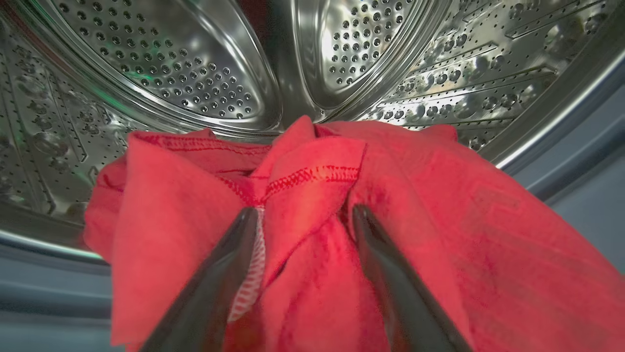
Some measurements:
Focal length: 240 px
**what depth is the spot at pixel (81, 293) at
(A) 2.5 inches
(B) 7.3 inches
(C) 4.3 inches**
C

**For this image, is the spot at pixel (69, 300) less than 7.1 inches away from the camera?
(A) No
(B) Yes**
B

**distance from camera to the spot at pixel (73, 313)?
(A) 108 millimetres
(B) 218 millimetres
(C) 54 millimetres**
A

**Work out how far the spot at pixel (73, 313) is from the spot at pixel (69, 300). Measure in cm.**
0.7 centimetres

